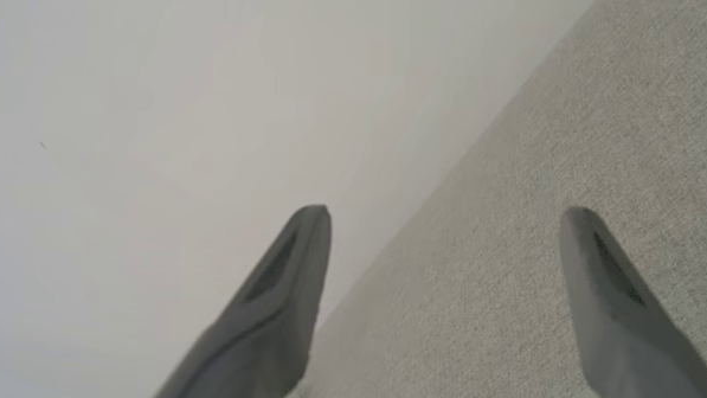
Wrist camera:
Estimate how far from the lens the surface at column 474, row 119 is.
626 mm
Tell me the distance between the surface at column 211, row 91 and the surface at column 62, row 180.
251 mm
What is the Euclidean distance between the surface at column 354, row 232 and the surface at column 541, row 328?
527 mm
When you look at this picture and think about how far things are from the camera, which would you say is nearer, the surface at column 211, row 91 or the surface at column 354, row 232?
the surface at column 211, row 91
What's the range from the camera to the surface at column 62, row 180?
774 mm
